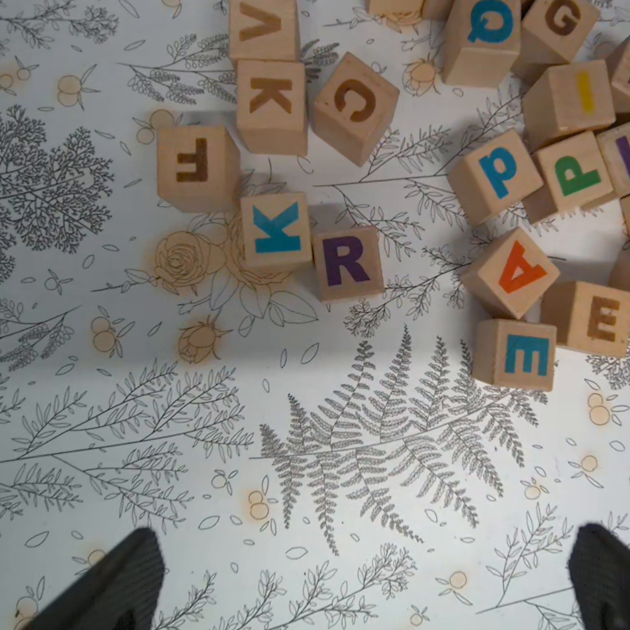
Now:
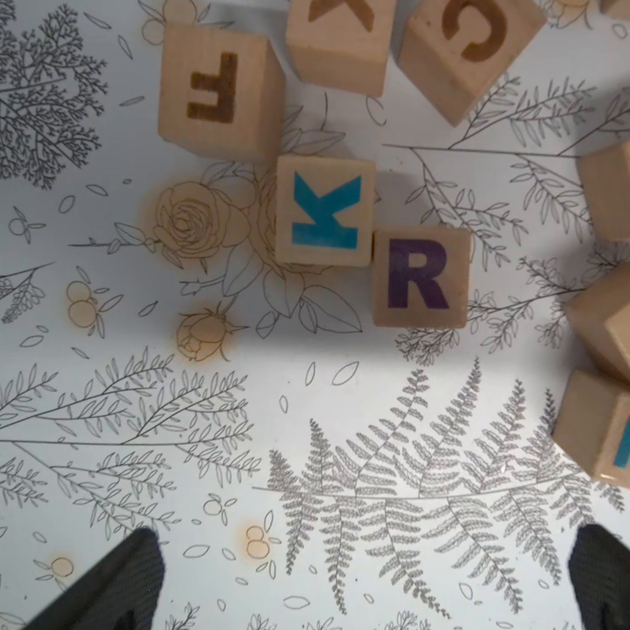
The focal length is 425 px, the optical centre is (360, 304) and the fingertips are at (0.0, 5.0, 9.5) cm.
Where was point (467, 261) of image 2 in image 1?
[377, 246]
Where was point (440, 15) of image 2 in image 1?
[332, 98]
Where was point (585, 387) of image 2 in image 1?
[483, 329]
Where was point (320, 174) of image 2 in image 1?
[270, 204]
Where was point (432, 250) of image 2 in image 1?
[352, 243]
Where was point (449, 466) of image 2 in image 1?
[399, 412]
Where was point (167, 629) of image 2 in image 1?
[191, 599]
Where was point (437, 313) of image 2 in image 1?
[363, 284]
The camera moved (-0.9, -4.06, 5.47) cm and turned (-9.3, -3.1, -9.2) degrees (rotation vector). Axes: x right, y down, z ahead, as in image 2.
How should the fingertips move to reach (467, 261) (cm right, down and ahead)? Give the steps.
Match in image 1: (377, 246)
Lens distortion: small
Corrected for the turn = (377, 246) rotated by (9.3, 3.1, 9.2) degrees = (416, 179)
Shift in y = 179 - 261 = -82 px
Pixels from centre = 179 - 304 = -125 px
Depth = (focal length · move down - pixels from centre · move ahead) / shift = (425 · (-4.06) - (-125) · 5.47) / (-82) = (-1725.5 - (-683.75)) / (-82) = -1041.75 / (-82) = 12.7 cm
Right of the camera = (x - centre x) · depth / focal length = (467 - 360) · 12.7 / 425 = 3.2 cm
Down from the camera = (y - centre y) · depth / focal length = (261 - 304) · 12.7 / 425 = -1.3 cm
From the fingertips = (right, down, depth) - fingertips = (3.2, -1.3, 12.7) - (0.0, 5.0, 9.5) = (3.2, -6.3, 3.2) cm
Is that point where the fingertips would close? no
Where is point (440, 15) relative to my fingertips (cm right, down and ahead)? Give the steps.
Match in image 1: (332, 98)
Lens distortion: small, but non-square pixels can throw off triangulation
Depth by eye ≈ 12.2 cm
Right of the camera ≈ 2.3 cm
Down from the camera ≈ -7.8 cm
From the fingertips = (right, down, depth) - fingertips = (2.3, -7.8, 12.2) - (0.0, 5.0, 9.5) = (2.3, -12.8, 2.7) cm
Is that point where the fingertips would close? no
